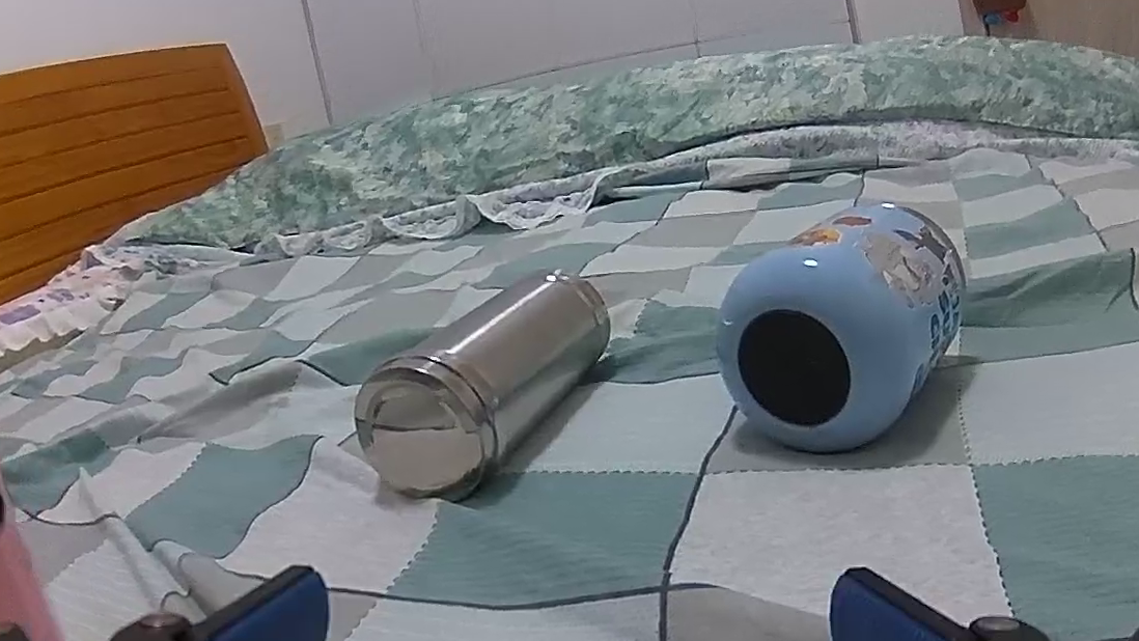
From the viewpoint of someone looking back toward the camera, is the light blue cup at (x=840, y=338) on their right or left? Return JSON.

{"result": "left"}

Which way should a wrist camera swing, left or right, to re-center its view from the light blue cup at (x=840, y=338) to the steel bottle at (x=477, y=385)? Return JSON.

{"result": "left"}

